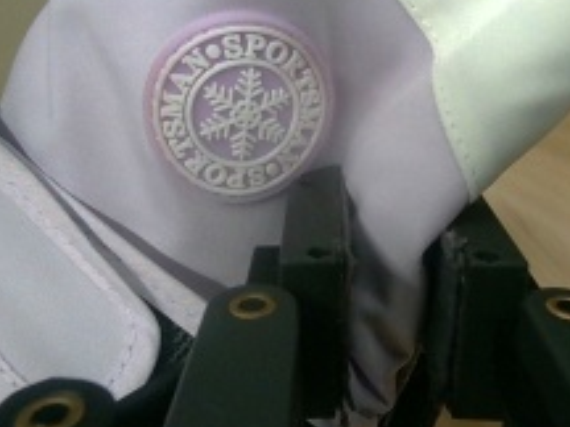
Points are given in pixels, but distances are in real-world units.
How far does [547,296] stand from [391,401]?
3.3 centimetres

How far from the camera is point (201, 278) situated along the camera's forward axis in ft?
0.314

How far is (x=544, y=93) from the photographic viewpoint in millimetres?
79

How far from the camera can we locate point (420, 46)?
8.4 cm

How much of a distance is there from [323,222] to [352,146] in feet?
0.055

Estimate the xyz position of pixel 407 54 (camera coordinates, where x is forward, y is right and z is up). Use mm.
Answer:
(85, 19, 24)

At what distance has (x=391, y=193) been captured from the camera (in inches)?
3.44

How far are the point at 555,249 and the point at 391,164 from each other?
0.628ft

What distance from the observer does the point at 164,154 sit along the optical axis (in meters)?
0.089

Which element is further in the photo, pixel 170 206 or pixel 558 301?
pixel 170 206

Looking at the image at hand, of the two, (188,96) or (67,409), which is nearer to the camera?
(67,409)

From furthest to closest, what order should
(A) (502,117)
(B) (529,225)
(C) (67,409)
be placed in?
1. (B) (529,225)
2. (A) (502,117)
3. (C) (67,409)

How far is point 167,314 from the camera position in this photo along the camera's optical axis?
0.087 meters

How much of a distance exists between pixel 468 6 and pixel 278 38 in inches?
1.10

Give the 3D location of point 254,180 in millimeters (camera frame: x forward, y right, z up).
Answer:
(91, -5, 5)

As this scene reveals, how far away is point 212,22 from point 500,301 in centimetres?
5.6

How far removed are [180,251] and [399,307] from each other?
3.6cm

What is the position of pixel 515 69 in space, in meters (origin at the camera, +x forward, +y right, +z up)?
(0.079, 0.033, 0.020)

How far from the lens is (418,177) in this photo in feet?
0.280

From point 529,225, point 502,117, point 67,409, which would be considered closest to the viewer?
point 67,409

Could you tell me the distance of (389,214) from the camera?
88mm

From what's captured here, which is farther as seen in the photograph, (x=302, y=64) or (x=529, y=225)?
(x=529, y=225)

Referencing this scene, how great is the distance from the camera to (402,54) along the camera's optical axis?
0.085 meters
